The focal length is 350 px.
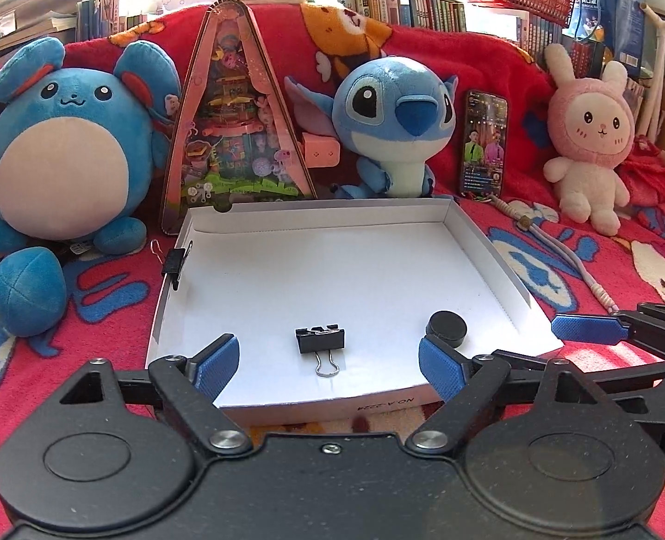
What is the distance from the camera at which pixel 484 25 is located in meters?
0.43

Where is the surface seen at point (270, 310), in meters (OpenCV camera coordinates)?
(-0.050, 0.033, 0.276)

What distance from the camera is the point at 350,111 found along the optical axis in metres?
0.33

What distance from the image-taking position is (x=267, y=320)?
26.9cm

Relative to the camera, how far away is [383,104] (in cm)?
31.2

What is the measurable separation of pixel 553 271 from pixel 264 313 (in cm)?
32.3

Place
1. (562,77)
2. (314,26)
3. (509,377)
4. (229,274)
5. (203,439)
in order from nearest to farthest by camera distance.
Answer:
(203,439) → (509,377) → (229,274) → (314,26) → (562,77)

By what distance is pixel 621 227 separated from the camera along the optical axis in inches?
17.30

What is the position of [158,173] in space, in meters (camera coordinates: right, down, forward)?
(-0.184, -0.100, 0.321)

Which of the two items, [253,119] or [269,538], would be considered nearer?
[269,538]

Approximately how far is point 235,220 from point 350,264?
0.13 m

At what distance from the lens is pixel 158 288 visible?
0.28 m

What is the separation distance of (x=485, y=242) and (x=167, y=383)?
0.32 metres

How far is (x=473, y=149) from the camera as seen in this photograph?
0.46 metres

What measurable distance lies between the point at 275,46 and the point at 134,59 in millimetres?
169

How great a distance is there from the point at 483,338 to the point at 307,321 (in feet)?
0.49

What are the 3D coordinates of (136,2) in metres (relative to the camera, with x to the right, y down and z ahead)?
(-0.255, -0.342, 0.288)

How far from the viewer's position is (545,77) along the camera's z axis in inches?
16.75

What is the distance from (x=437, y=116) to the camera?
32.4 cm

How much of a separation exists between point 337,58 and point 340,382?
364mm

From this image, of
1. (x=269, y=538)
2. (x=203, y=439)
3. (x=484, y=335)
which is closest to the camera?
(x=269, y=538)

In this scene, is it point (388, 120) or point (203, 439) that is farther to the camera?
point (388, 120)

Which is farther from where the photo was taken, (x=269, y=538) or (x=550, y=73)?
(x=550, y=73)
